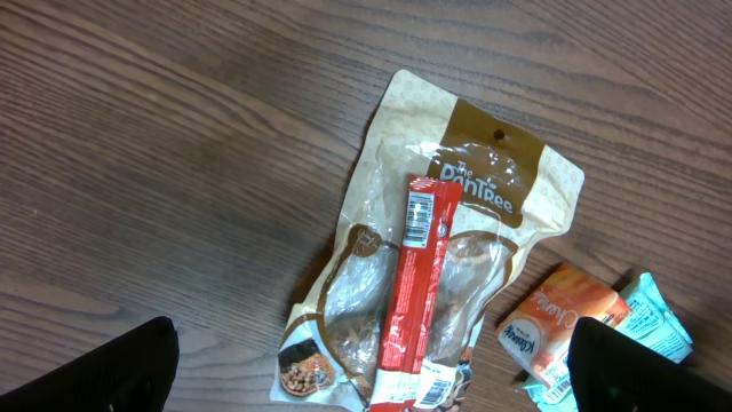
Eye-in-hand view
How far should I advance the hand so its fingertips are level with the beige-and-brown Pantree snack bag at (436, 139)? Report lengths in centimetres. About 15.4cm.
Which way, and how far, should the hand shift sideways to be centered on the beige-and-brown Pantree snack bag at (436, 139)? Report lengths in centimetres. Right by 4.3cm.
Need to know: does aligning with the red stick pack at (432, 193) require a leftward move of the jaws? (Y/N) N.
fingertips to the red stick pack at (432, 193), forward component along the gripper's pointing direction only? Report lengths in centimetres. About 13.1cm.
